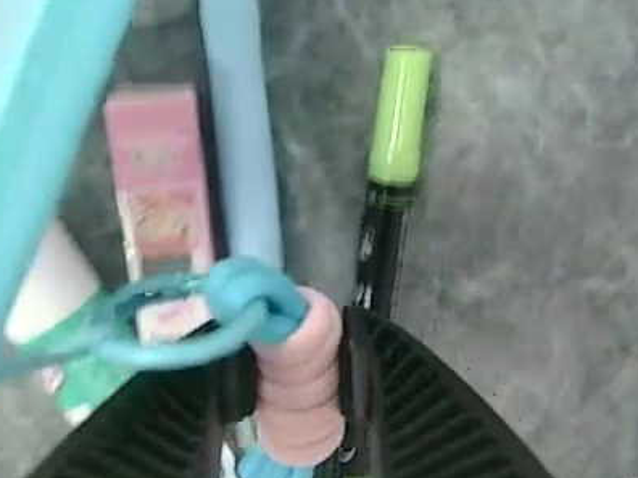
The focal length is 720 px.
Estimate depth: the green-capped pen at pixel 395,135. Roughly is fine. 0.15 metres
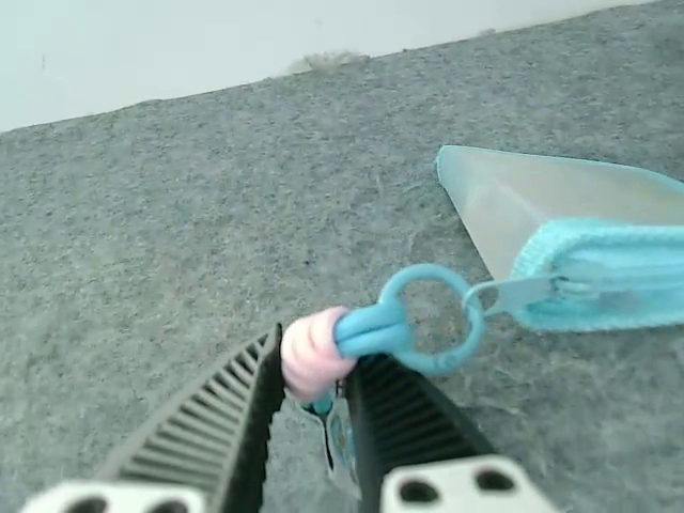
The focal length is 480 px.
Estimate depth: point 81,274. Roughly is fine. 0.29 metres
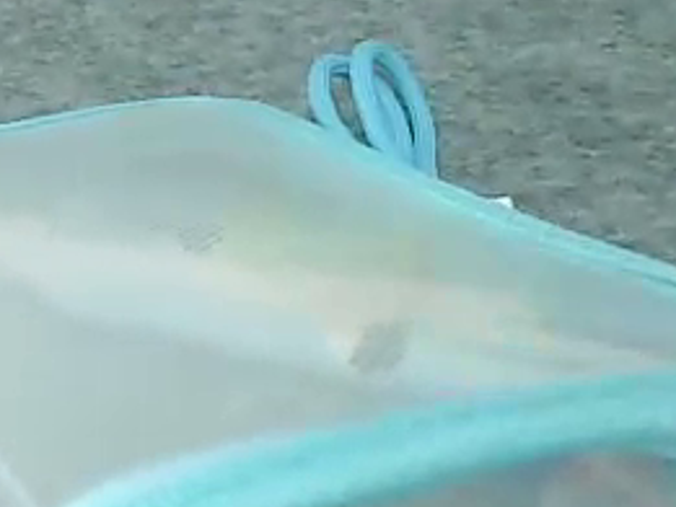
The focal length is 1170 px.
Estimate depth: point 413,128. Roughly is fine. 0.29 metres
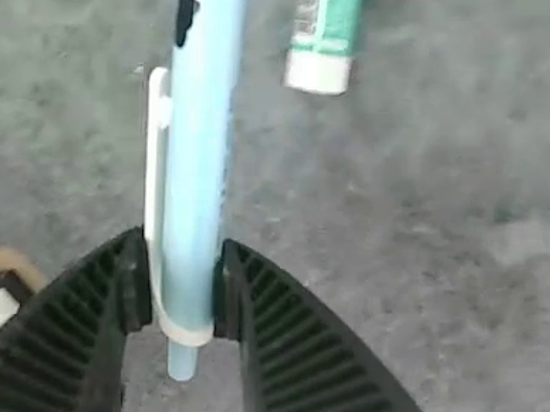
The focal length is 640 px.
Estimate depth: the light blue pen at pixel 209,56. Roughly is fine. 0.10 metres
